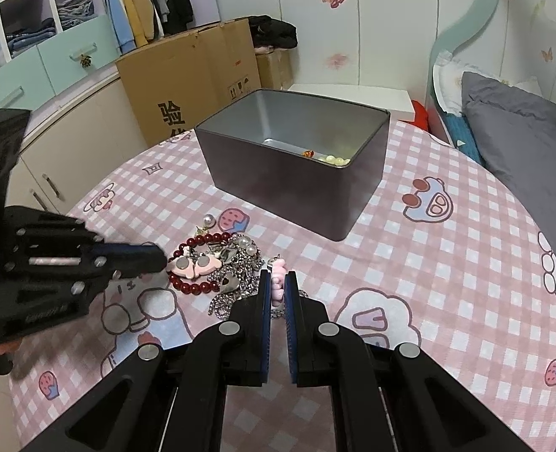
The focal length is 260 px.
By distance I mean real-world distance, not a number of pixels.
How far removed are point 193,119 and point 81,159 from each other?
17.87 inches

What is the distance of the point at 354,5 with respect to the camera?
0.860m

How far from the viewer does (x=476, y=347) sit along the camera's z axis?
117 millimetres

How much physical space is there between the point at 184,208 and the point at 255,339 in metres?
0.186

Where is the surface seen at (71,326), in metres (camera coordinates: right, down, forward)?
(-0.177, 0.090, 0.160)

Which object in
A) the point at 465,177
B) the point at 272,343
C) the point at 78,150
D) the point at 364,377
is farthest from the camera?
the point at 78,150

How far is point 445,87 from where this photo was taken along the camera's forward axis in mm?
859

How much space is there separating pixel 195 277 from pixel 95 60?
1.097m

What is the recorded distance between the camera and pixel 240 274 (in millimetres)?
173

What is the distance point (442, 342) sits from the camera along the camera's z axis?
127mm

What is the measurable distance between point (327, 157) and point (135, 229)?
7.91 inches

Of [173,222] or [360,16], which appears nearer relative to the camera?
[173,222]

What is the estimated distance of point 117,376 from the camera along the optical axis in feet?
0.176

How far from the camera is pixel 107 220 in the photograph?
9.60 inches

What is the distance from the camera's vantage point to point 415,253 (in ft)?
0.566

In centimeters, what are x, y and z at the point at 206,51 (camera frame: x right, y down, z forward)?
(-20.9, -50.7, 61.8)

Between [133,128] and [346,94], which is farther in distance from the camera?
[346,94]
